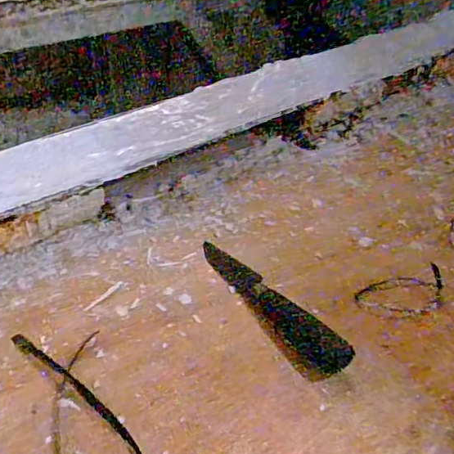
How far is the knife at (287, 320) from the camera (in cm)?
49.9
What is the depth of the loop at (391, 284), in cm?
50.3
